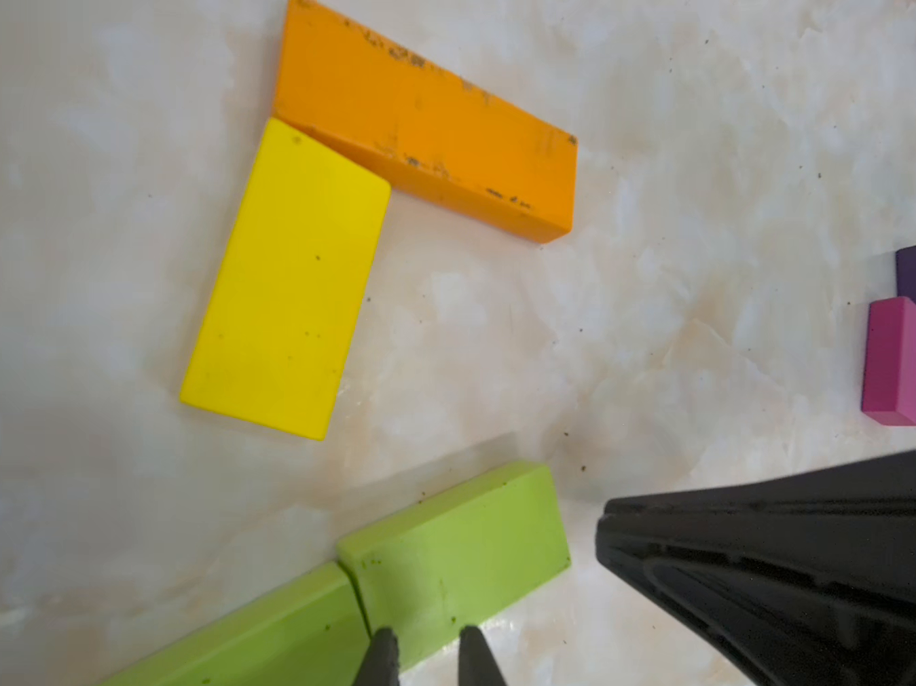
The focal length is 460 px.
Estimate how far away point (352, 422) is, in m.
0.12
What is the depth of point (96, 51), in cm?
9.6
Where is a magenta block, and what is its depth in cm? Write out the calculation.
Pixel: (895, 320)
Opposite edges: (890, 425), (898, 296)
Size in pixels = sqrt((898 - 890)^2 + (425 - 296)^2) = 129 px
Real size: about 6.4 cm
Distance = focal length * real size / size in pixels = 460 * 6.4 / 129 = 22.8 cm
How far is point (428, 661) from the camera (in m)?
0.13
